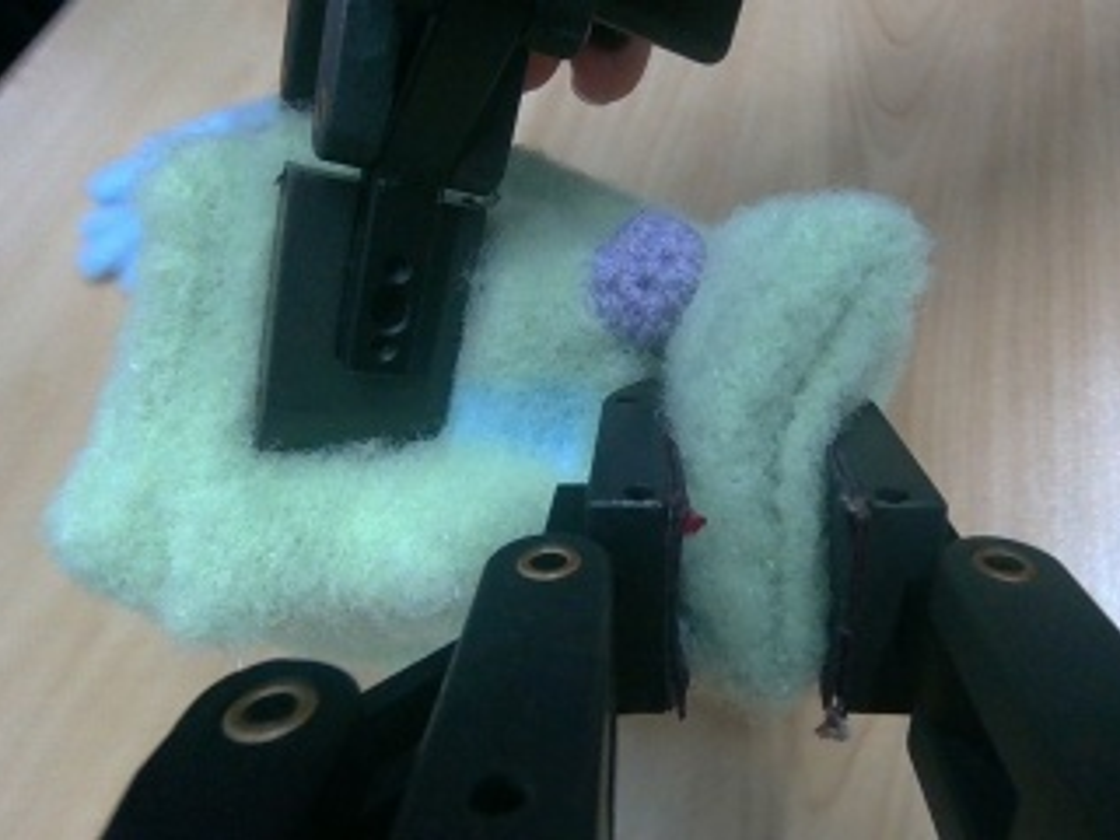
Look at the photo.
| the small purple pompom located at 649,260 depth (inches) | 4 |
